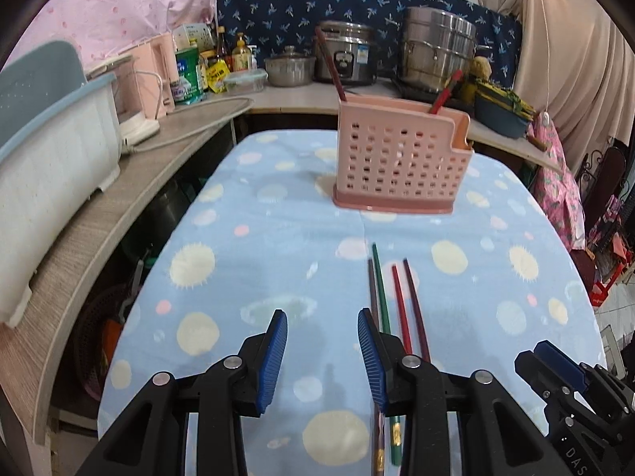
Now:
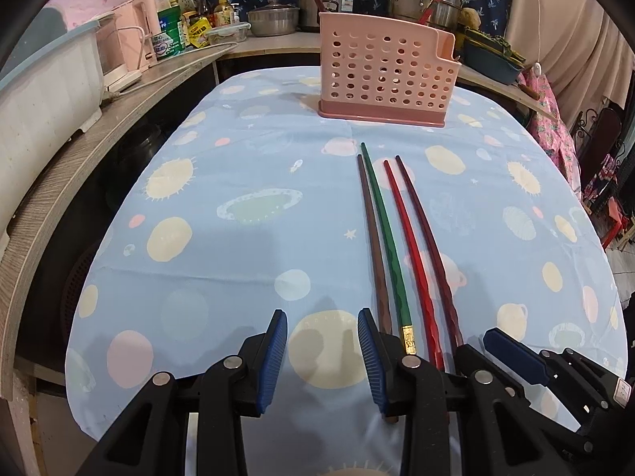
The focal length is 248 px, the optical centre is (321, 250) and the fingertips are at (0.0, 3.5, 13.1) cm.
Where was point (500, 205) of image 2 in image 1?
[495, 301]
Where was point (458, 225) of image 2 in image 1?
[453, 330]
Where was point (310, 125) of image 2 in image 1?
[325, 218]
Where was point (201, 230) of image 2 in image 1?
[227, 330]
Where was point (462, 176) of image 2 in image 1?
[464, 275]
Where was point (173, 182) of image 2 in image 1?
[196, 272]
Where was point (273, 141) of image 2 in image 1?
[290, 238]
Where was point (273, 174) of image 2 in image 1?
[291, 278]
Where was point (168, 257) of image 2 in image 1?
[198, 351]
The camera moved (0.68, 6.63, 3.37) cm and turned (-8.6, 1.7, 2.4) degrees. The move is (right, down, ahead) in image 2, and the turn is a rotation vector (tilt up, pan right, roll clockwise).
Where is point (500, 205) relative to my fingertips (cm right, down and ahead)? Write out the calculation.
In image 1: (495, 301)
Lens distortion: too large to triangulate
Depth: about 22.0 cm
Right of the camera: about 19.9 cm
Down from the camera: about -5.0 cm
Offset = (right, down, depth) - fingertips = (19.9, -5.0, 22.0) - (0.0, 3.5, 13.1) = (19.9, -8.5, 8.9) cm
Between the fingers? no
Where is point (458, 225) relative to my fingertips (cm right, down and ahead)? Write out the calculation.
In image 1: (453, 330)
Lens distortion: too large to triangulate
Depth: about 20.2 cm
Right of the camera: about 12.5 cm
Down from the camera: about -2.3 cm
Offset = (right, down, depth) - fingertips = (12.5, -2.3, 20.2) - (0.0, 3.5, 13.1) = (12.5, -5.8, 7.1) cm
Between the fingers? no
